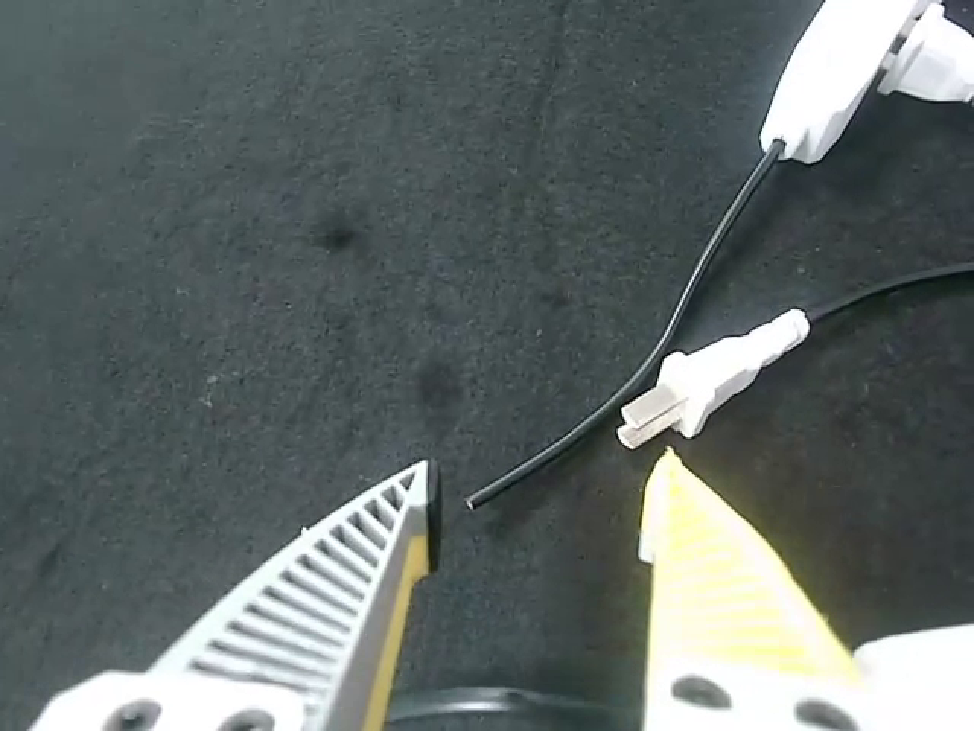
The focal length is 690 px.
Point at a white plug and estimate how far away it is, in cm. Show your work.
Pixel: (697, 381)
Edges: (626, 444), (760, 326)
Apparent size = sqrt((760 - 626)^2 + (444 - 326)^2) = 179 px
Physical size: about 4.5 cm
Distance from the camera = focal length * physical size / apparent size = 690 * 4.5 / 179 = 17.3 cm
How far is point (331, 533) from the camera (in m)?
0.102
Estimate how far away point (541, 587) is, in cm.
16.3
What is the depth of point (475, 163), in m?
0.220
